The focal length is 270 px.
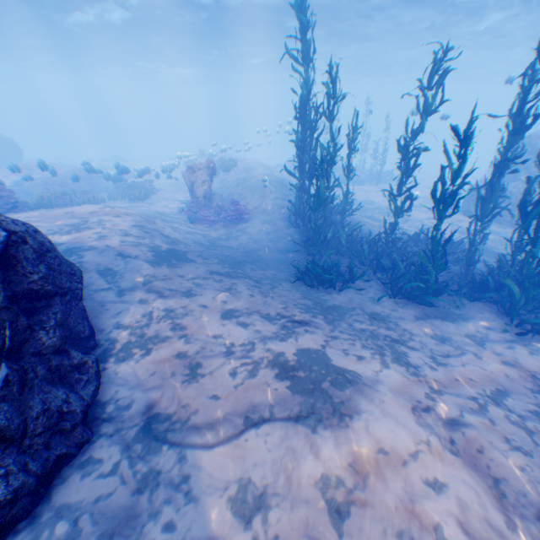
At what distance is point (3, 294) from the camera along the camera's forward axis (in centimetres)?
272

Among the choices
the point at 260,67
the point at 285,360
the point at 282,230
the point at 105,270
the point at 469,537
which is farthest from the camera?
the point at 260,67

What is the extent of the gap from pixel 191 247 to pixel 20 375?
633 cm

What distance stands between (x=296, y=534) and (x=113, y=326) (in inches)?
164

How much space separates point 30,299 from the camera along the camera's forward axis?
11.2ft

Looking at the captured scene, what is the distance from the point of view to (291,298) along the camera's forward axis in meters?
6.84

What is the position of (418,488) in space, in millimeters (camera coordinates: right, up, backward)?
(1550, -2270, -2811)

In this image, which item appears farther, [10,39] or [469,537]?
[10,39]

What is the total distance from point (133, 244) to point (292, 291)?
4.57 metres

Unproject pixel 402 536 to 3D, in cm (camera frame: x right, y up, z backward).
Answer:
(124, -251, -254)

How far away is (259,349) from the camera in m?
4.52

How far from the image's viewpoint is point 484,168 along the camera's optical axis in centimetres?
3931

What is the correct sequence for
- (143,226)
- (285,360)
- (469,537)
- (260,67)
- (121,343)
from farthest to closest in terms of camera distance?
1. (260,67)
2. (143,226)
3. (121,343)
4. (285,360)
5. (469,537)

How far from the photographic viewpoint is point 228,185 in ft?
60.3

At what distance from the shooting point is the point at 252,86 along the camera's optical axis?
54562 millimetres

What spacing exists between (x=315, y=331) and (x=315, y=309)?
4.10ft

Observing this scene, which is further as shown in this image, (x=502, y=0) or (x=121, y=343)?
(x=502, y=0)

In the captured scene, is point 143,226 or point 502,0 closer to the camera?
point 143,226

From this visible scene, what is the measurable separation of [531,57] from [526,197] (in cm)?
4323

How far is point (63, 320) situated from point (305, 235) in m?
8.19

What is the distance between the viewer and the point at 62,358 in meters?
3.59

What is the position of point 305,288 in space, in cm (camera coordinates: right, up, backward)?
(100, -54, -774)

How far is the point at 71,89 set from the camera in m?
61.4
